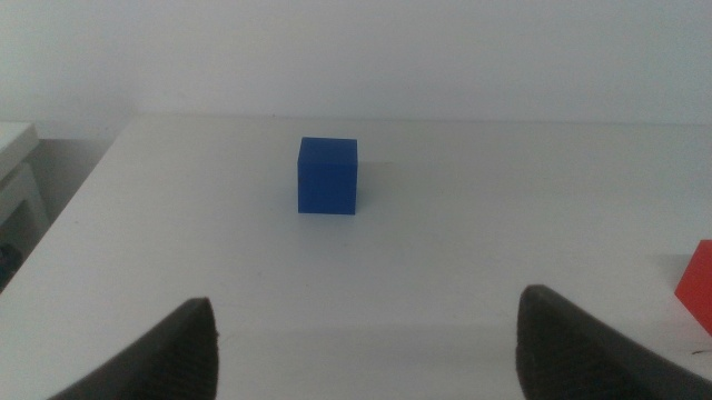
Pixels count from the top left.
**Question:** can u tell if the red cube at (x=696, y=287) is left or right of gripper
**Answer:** Right

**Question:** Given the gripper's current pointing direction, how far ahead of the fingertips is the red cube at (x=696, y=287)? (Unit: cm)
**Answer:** 20.0 centimeters

